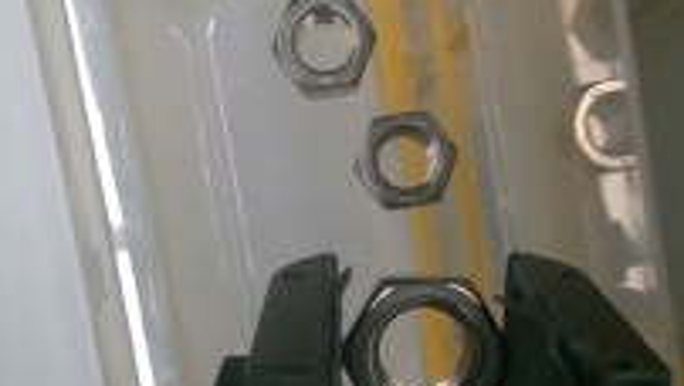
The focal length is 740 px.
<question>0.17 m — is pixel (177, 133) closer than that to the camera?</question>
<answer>no</answer>
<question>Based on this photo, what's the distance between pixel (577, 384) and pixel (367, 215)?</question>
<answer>about 0.317 m</answer>
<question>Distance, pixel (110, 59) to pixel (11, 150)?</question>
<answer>about 0.069 m</answer>
